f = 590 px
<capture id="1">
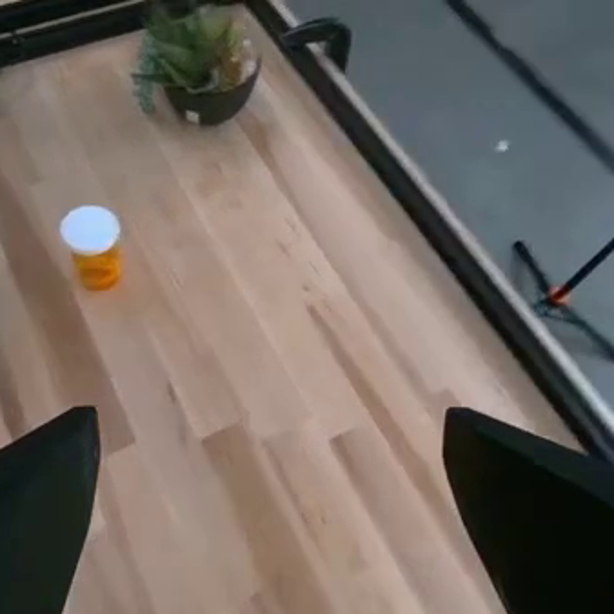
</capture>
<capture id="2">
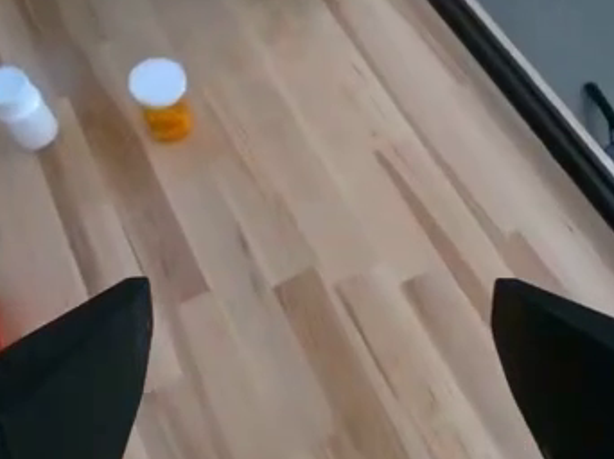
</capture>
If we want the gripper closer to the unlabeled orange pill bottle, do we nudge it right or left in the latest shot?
Left.
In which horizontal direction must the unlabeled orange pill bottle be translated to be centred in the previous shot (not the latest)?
Right.
